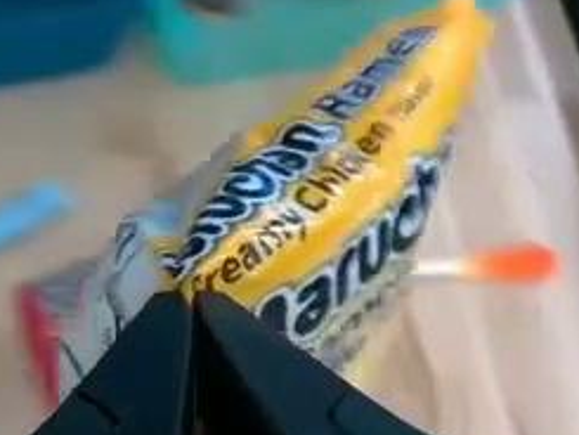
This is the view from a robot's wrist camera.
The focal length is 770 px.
What is the distance between pixel (168, 53) and pixel (190, 341), measured point to point? Measure in inches. Use a full sentence.
The Euclidean distance from pixel (168, 53) to pixel (190, 341) measures 11.3 inches.

What's the camera's distance to pixel (190, 341)? Measure in inches. Use a full sentence.
Pixel (190, 341) sits 3.5 inches from the camera.

How far does pixel (192, 329) sit from pixel (306, 195)? Measure in inches. Use a full sentence.
The distance of pixel (306, 195) from pixel (192, 329) is about 1.5 inches.

Find the distance between pixel (192, 329) and the camera. Measure in inches. Use a full sentence.
Pixel (192, 329) lies at roughly 3.7 inches from the camera.

For this image, is the camera closer to pixel (339, 20) or not, when compared with pixel (306, 195)? Reply YES or NO.
NO

How far away does pixel (566, 176) sit from the point where this was shot? Measure in inches. Use a full sentence.
Looking through the camera, pixel (566, 176) is about 16.5 inches away.

Who's closer to the camera, pixel (428, 140) or pixel (168, 53)? Use a full sentence.
Between pixel (428, 140) and pixel (168, 53), the one closer to the camera is pixel (428, 140).

In the actual world, pixel (566, 176) is how far from pixel (339, 20)? Measure in inches. Use a full sentence.
As the crow flies, pixel (566, 176) to pixel (339, 20) is 5.7 inches.

